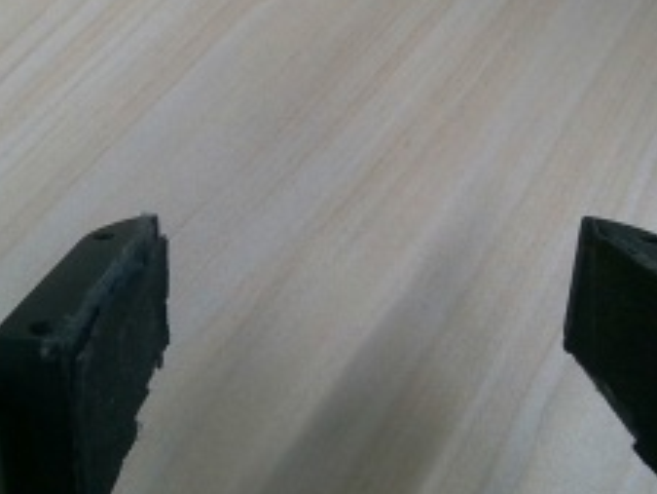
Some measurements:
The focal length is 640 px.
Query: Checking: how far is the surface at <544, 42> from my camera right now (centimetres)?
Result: around 17.1 cm
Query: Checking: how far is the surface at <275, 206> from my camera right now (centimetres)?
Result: around 14.5 cm
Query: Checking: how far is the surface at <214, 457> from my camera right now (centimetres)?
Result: around 12.5 cm
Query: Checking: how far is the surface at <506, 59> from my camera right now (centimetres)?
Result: around 16.7 cm
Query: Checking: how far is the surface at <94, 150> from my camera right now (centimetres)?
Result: around 14.4 cm
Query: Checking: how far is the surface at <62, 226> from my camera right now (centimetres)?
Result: around 13.7 cm
